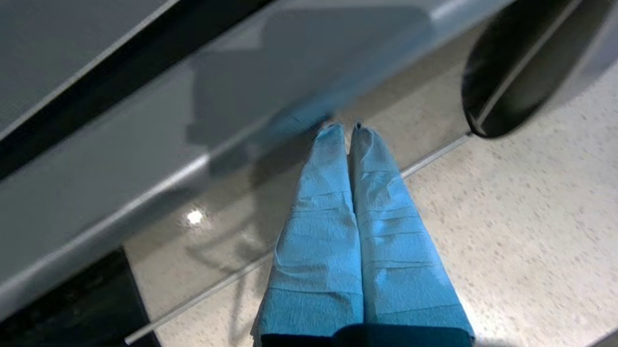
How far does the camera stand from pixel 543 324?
325 millimetres

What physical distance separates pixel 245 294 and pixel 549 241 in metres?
0.27

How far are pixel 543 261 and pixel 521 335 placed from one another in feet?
0.21

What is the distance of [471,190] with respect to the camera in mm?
350

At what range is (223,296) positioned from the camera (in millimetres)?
369

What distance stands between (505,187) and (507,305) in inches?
3.96

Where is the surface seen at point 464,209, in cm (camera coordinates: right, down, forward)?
(13.9, 3.2, 34.9)

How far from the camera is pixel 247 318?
1.213 ft

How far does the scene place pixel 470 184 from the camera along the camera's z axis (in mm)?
350

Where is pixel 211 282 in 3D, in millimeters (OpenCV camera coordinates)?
(-91, 102, 368)

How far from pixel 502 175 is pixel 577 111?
0.283 ft

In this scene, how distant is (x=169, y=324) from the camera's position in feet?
1.22

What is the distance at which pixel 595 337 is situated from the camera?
317 mm

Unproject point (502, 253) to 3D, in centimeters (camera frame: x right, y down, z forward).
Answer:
(16.7, 6.9, 33.8)

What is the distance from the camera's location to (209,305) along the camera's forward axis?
0.37 m

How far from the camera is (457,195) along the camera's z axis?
35.1 cm

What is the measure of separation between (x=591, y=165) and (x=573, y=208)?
41mm

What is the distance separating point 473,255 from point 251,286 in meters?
0.20
